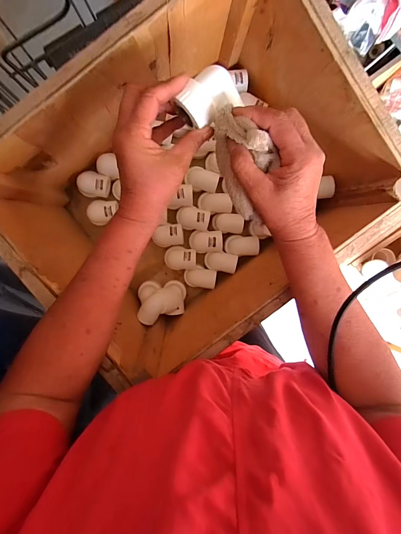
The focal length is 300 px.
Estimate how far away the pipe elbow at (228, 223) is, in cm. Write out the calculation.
Edge pixels: (211, 222), (244, 224)
Actual span ≈ 5.8 cm
Span in pixels = √((244 - 211)² + (224 - 222)²) = 33 px
Depth = focal length × actual span / span in pixels = 300 × 5.8 / 33 = 52.7 cm
